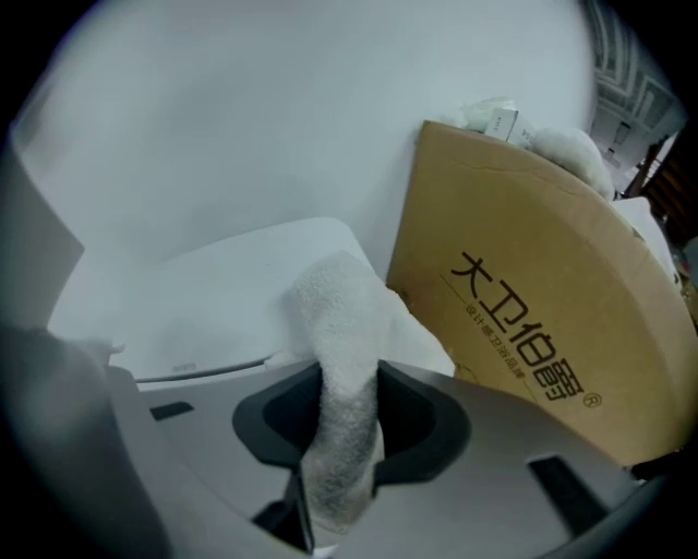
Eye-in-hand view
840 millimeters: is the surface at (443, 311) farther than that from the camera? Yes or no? no
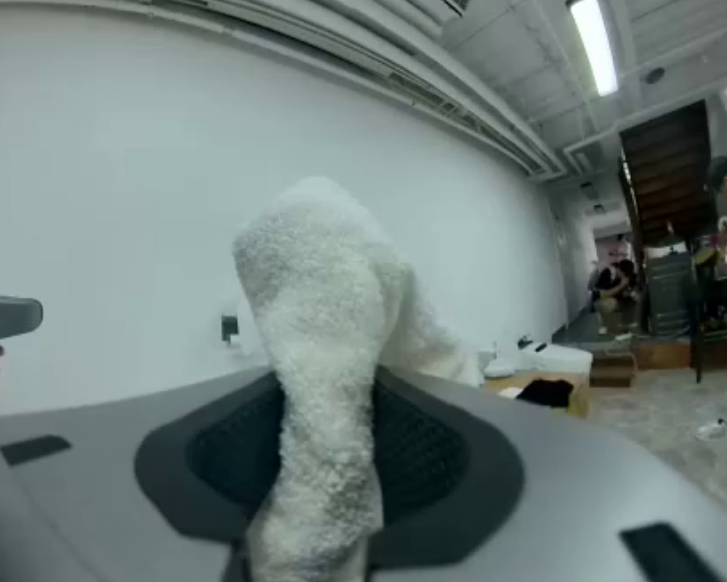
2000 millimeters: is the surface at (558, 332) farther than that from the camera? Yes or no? yes
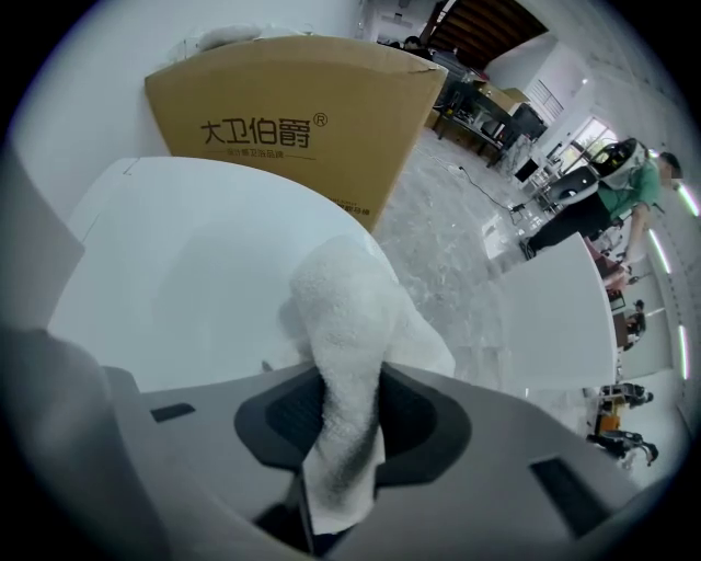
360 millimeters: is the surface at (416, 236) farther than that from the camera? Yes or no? yes
